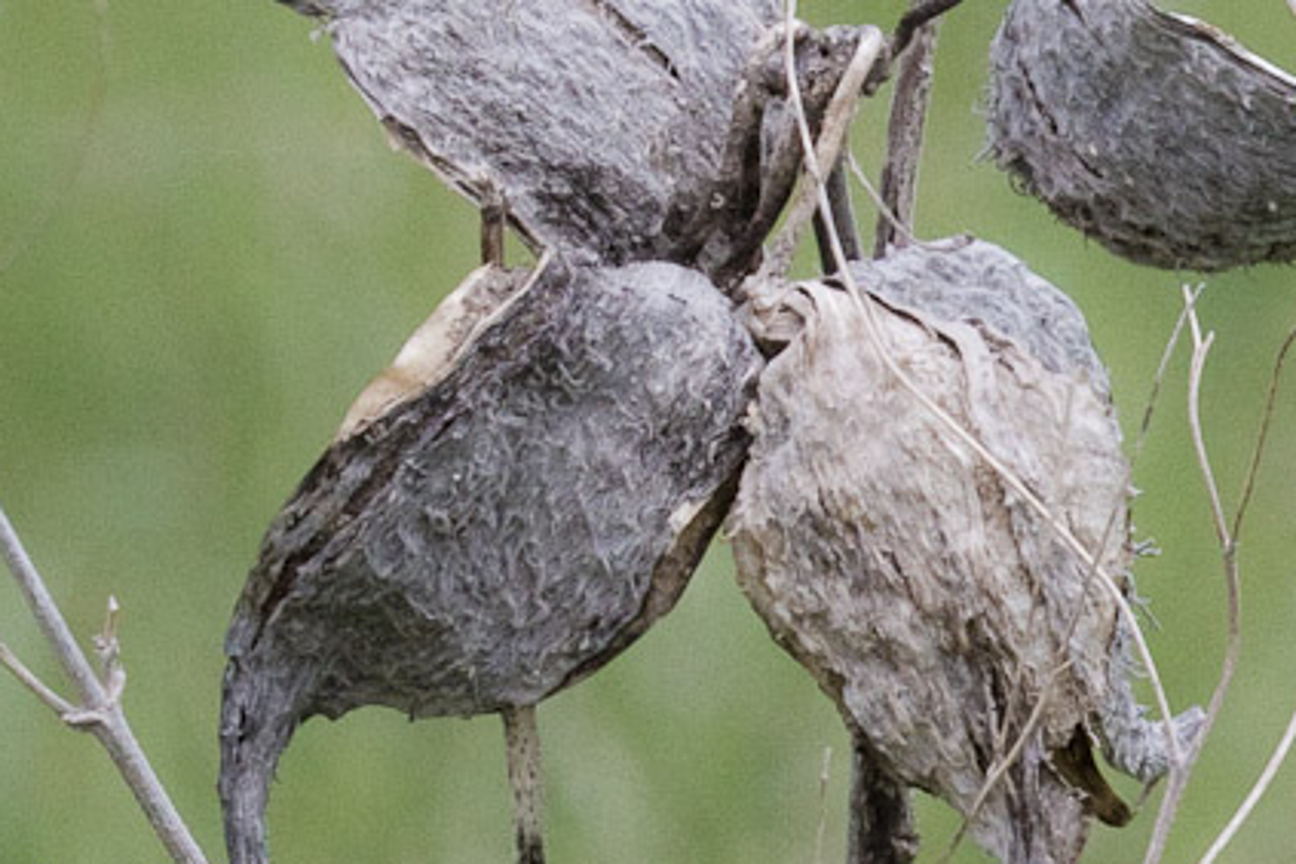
- Could you tell me whether the dried seed pod near (488, 516) would fit into a gap 5.2 cm wide? Reply YES or NO.
- YES
- What's the range from the camera to the dried seed pod near (488, 516)? Round it. Reply in plain English.
- It's about 48 cm away.
